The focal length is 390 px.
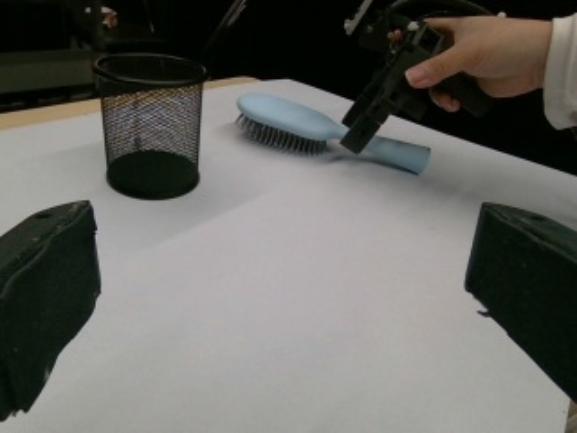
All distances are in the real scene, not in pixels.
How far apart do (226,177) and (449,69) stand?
8.82 inches

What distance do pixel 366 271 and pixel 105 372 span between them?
0.616 ft

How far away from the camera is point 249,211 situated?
0.334 m

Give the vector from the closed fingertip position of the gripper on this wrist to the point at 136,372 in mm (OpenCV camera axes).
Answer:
(-78, 77, 80)

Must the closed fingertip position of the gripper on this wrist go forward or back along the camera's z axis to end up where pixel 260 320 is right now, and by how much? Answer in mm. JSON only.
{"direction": "forward", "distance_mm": 125}

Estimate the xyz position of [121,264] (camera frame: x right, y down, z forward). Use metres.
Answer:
(-0.112, 0.032, 0.254)

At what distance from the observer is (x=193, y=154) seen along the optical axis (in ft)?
1.082

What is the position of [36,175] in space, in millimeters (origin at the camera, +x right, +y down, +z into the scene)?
(-217, -35, 320)

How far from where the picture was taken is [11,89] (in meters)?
1.438

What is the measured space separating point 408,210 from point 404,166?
0.291 feet

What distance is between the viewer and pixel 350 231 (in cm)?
33.7

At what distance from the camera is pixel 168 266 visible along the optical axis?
0.261 meters

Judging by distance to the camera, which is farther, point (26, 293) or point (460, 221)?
point (460, 221)

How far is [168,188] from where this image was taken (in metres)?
0.324

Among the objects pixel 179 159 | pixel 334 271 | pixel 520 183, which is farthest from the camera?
pixel 520 183

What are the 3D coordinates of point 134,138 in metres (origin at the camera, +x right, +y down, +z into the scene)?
(-0.118, -0.060, 0.292)

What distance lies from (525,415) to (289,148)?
33.0 cm

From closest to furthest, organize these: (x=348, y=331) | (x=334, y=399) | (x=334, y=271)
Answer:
(x=334, y=399), (x=348, y=331), (x=334, y=271)

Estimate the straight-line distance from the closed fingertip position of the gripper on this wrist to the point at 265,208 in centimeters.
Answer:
23.4

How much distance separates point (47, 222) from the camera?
73 mm

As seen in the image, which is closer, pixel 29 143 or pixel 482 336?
pixel 482 336

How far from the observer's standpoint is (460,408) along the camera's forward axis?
21.3cm

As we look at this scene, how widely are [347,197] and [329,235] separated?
0.071 m

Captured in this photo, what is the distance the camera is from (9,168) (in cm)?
32.3

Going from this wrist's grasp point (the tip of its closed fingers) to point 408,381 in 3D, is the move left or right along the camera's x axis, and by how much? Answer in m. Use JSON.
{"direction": "right", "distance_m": 0.065}

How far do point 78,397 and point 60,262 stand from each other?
0.142 m

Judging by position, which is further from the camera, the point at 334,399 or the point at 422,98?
the point at 422,98
